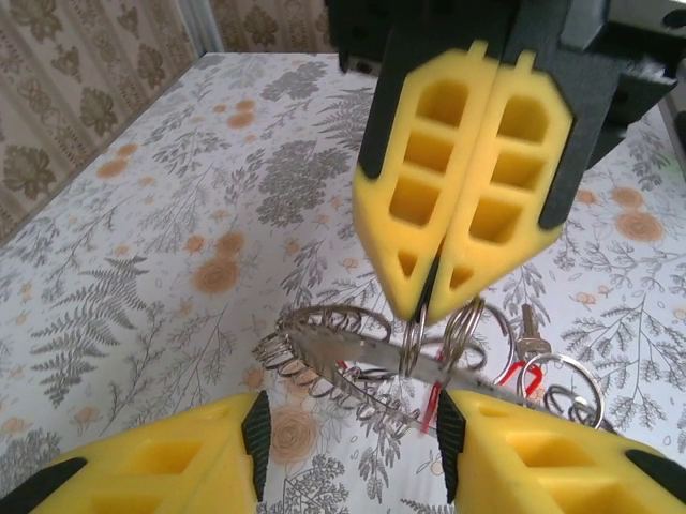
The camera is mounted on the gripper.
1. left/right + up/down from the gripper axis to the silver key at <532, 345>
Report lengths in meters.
The gripper should go 0.140 m right and 0.128 m down.
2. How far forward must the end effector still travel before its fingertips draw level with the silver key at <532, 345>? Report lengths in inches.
7.4 in in the pointing direction.
